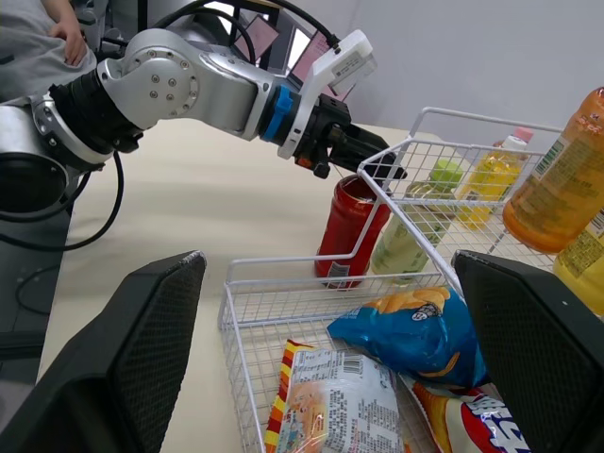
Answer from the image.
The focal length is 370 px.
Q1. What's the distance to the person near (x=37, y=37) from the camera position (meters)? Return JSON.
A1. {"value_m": 0.940}

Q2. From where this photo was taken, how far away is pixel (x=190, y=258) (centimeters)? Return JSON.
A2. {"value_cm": 9.1}

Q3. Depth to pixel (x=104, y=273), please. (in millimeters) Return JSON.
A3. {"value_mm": 346}

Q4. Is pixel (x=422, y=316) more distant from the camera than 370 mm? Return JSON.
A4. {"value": false}

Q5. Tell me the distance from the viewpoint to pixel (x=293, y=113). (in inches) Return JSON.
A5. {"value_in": 11.8}

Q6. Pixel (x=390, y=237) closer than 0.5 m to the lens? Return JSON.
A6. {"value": true}

